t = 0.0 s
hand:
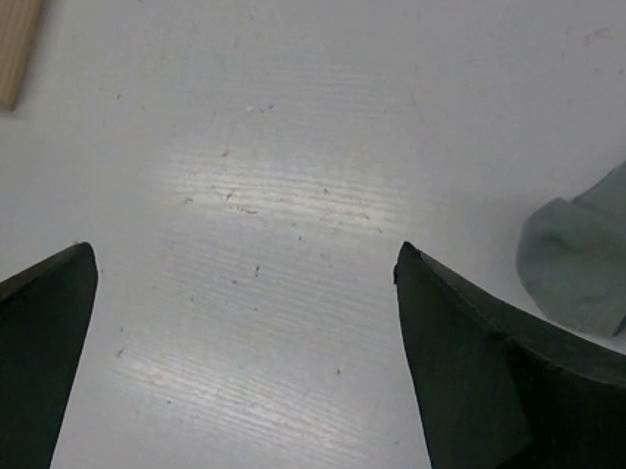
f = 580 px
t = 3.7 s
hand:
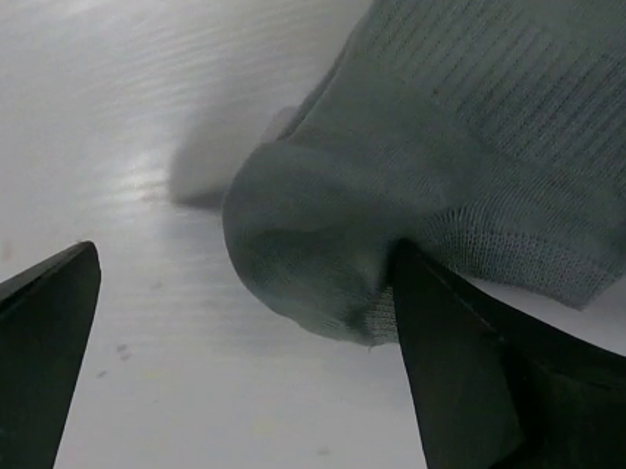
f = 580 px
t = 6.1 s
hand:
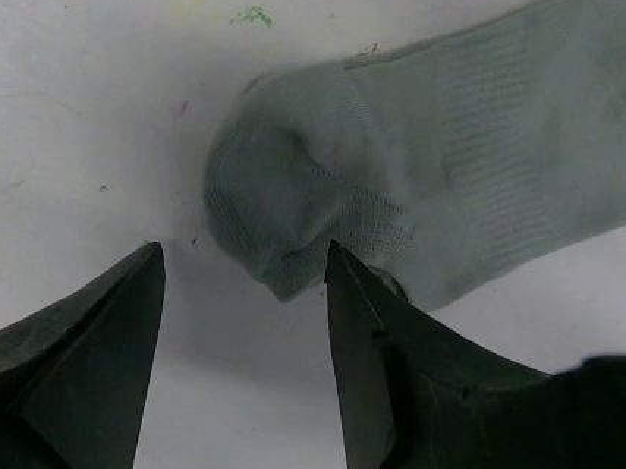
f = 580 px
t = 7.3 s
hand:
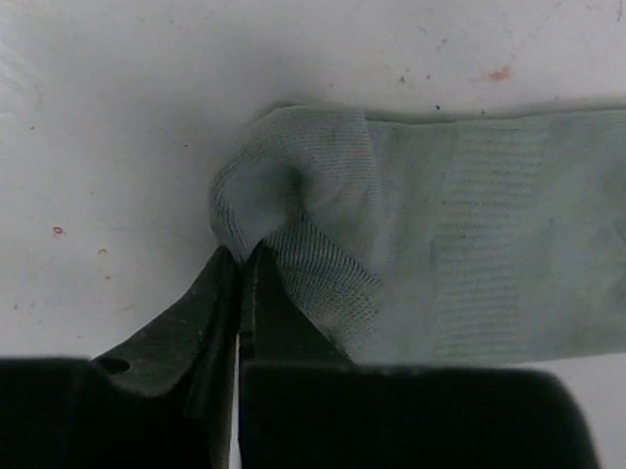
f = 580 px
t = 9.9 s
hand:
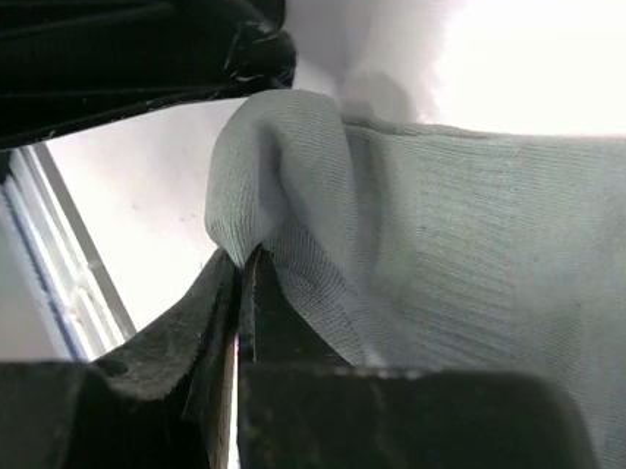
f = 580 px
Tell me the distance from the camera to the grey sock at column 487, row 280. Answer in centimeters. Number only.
13.3
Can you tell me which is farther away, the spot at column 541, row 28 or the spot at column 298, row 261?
spot at column 298, row 261
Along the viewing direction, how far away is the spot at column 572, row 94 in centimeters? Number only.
11.0
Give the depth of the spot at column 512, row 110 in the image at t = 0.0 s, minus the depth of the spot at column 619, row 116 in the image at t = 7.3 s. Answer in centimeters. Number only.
14.7
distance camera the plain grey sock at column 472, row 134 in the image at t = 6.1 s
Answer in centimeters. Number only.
16.8
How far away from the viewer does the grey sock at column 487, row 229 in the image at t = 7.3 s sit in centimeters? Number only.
16.8
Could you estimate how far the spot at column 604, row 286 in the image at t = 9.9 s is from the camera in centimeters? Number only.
11.5
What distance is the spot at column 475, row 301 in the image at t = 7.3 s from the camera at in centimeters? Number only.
17.7
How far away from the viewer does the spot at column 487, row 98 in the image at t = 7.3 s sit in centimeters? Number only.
15.2
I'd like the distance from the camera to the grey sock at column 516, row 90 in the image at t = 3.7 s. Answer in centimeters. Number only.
12.4
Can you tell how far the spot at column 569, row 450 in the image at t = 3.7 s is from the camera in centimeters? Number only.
6.7
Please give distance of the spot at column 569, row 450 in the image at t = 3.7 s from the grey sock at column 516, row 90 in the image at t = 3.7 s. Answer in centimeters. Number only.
8.0
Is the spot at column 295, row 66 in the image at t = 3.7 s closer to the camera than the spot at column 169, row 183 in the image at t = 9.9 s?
Yes
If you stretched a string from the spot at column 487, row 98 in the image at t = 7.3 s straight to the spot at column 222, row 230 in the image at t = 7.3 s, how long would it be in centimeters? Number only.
7.7
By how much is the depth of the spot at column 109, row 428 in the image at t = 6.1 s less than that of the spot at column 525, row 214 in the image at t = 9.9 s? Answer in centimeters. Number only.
2.2
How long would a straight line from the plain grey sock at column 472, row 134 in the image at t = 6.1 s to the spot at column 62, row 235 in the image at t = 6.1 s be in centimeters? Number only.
11.7
